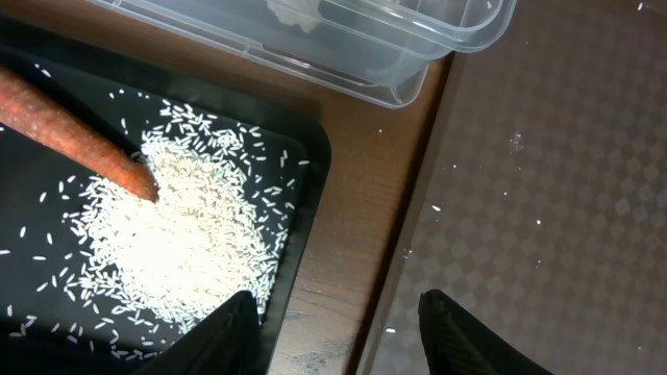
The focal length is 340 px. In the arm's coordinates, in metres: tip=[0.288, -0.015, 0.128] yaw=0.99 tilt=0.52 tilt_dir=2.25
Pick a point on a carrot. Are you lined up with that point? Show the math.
Carrot: at (33, 115)
Where the gripper would land: (300, 245)
Offset right in the picture ≈ -0.149 m
Offset up in the picture ≈ 0.076 m
Picture right, in the arm's axes = (cos(yaw), sin(yaw)) = (cos(0.99), sin(0.99)) = (0.549, 0.836)
Picture up, in the arm's axes = (-sin(yaw), cos(yaw)) = (-0.836, 0.549)
Move = offset right × picture right + offset up × picture up = -0.149 × (0.549, 0.836) + 0.076 × (-0.836, 0.549) = (-0.145, -0.083) m
New position = tip + move = (0.288, -0.015) + (-0.145, -0.083) = (0.143, -0.098) m
Length of the move = √((-0.145)² + (-0.083)²) = 0.167 m
Lined up (within 0.02 m)? 0.167 ≥ 0.02, so no
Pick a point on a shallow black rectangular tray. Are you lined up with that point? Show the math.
Shallow black rectangular tray: at (91, 72)
Where the gripper would land: (300, 245)
Offset right in the picture ≈ -0.133 m
Offset up in the picture ≈ 0.109 m
Picture right, in the arm's axes = (cos(yaw), sin(yaw)) = (cos(0.99), sin(0.99)) = (0.549, 0.836)
Picture up, in the arm's axes = (-sin(yaw), cos(yaw)) = (-0.836, 0.549)
Move = offset right × picture right + offset up × picture up = -0.133 × (0.549, 0.836) + 0.109 × (-0.836, 0.549) = (-0.164, -0.051) m
New position = tip + move = (0.288, -0.015) + (-0.164, -0.051) = (0.124, -0.066) m
Length of the move = √((-0.164)² + (-0.051)²) = 0.172 m
Lined up (within 0.02 m)? 0.172 ≥ 0.02, so no
